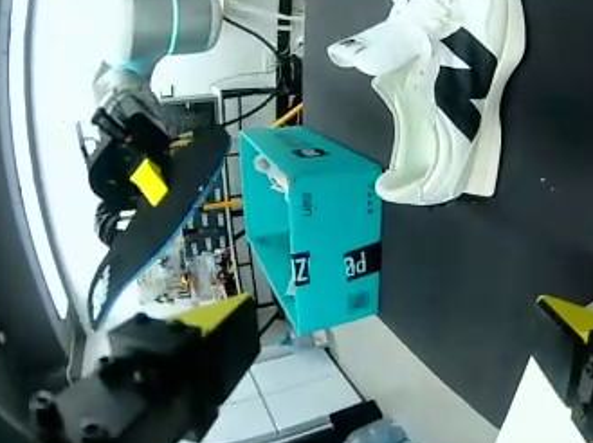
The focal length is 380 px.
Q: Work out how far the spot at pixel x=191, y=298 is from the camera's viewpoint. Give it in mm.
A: 3793 millimetres.
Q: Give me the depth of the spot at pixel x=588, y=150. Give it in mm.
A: 245 millimetres.
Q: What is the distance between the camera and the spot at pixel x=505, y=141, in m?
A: 0.336 metres.
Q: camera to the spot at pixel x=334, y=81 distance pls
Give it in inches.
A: 27.6 inches.
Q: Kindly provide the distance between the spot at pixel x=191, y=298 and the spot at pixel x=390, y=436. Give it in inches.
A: 91.8 inches.
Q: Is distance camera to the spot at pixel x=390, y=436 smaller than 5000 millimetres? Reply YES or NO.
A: YES.
